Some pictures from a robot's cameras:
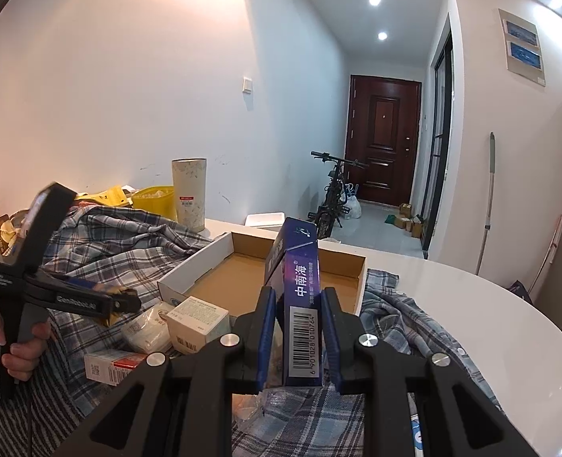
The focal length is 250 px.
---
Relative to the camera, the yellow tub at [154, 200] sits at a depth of 513 mm.
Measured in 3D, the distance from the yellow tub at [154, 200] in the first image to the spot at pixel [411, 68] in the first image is 4224 mm.
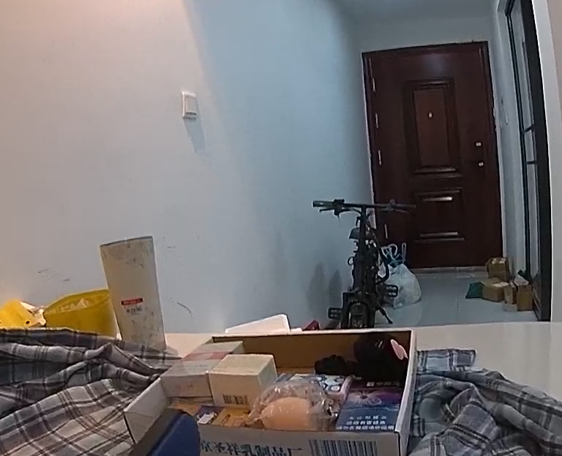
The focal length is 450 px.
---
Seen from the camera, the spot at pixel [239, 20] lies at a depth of 1914 mm.
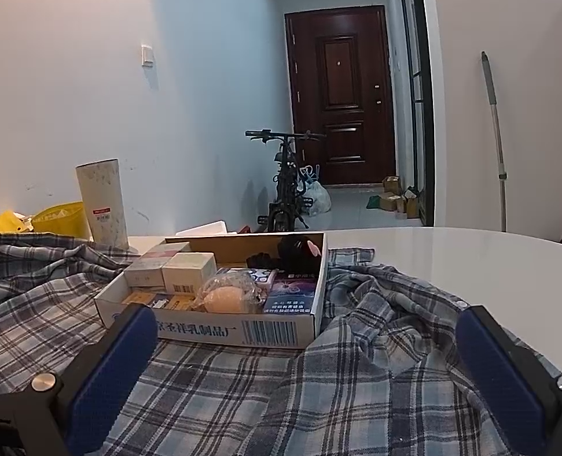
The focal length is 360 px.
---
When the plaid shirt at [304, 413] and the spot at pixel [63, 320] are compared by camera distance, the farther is the spot at pixel [63, 320].
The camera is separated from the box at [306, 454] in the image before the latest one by 295 mm.
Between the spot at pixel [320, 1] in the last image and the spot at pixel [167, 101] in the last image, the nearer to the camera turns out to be the spot at pixel [167, 101] in the last image.
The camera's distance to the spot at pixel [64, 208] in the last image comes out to 670 mm.
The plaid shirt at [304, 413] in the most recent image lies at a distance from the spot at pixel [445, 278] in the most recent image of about 279 mm.
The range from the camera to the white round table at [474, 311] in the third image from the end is 289 mm.
